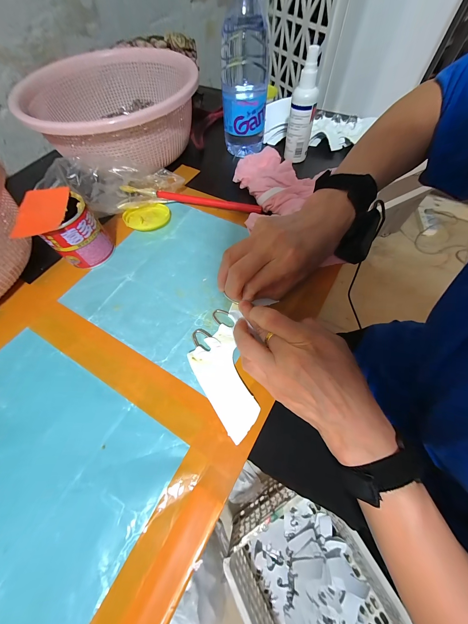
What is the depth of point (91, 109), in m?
0.336
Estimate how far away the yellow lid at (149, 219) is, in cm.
32.9
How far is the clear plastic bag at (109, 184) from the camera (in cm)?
33.1
